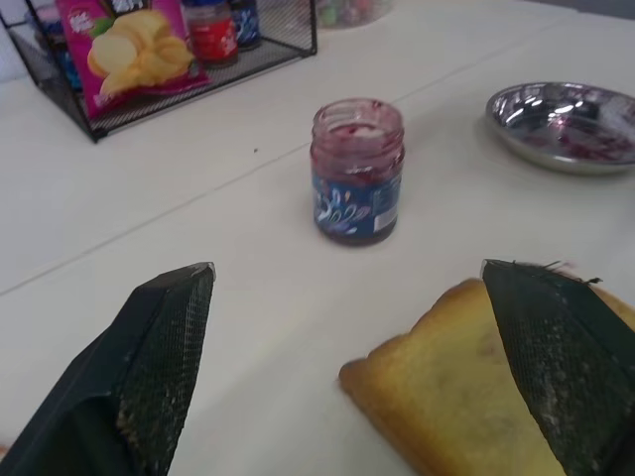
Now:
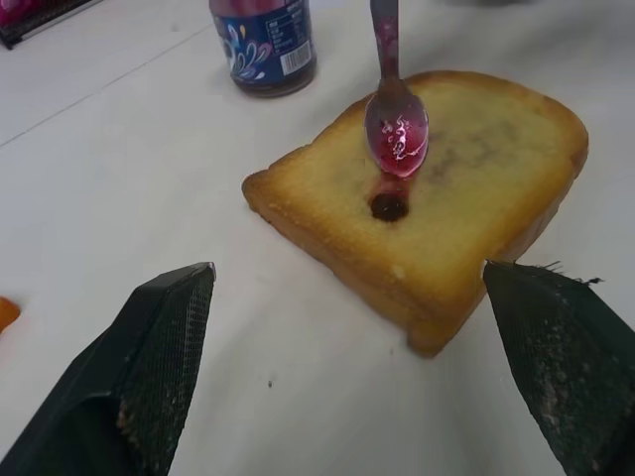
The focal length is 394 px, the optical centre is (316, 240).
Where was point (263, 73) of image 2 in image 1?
[355, 229]
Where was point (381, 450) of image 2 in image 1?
out of view
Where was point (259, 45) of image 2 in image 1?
[359, 207]
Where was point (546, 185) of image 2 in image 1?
out of view
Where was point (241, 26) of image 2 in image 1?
[347, 192]
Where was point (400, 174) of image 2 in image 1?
hidden
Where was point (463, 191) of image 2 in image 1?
hidden
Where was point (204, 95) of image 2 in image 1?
[287, 232]
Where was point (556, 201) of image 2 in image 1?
out of view
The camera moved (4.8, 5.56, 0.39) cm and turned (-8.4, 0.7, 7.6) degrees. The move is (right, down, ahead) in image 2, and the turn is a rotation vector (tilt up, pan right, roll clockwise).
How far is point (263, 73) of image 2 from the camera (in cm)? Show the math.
Same point in image 1: (355, 229)
Lens distortion: small
With the camera's turn undone = (355, 229) rotated by (8.4, -0.7, -7.6) degrees = (345, 166)
Disparity in y = 166 - 73 = 93 px
Pixels from centre = 166 - 240 = -74 px
Depth = (focal length × move down - pixels from centre × move ahead) / disparity = (394 × 5.56 - (-74) × 0.39) / 93 = (2190.64 - (-28.86)) / 93 = 2219.5 / 93 = 23.9 cm
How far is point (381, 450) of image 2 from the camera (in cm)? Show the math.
Same point in image 1: out of view, so can't triangulate
Estimated depth ≈ 12.1 cm
